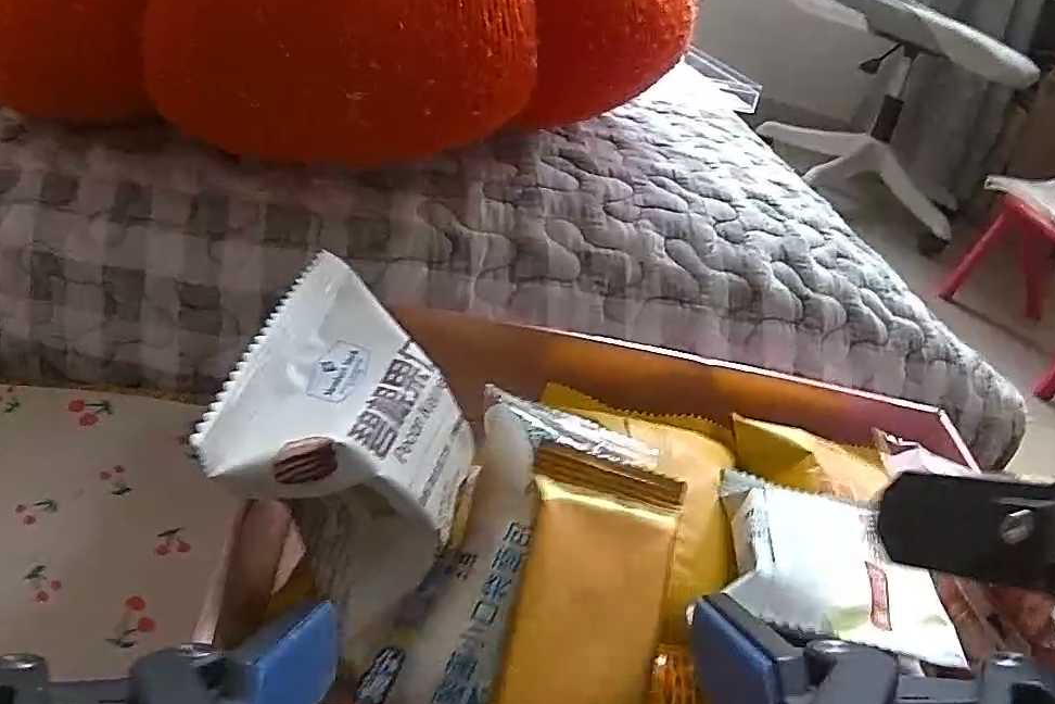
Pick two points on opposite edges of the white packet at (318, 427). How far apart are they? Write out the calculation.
Actual span ≈ 6.5 cm
Edge pixels: (248, 346), (433, 561)
Span in the image = √((433 − 248)² + (561 − 346)²) = 284 px
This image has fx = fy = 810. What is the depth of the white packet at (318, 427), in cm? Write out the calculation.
Depth = focal length × actual span ÷ span in the image = 810 × 6.5 ÷ 284 = 18.5 cm
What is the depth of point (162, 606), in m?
0.22
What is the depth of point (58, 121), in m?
0.28
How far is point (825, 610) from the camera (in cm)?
17.3
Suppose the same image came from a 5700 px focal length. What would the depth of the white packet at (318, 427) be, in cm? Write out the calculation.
Depth = focal length × actual span ÷ span in the image = 5700 × 6.5 ÷ 284 = 130.5 cm
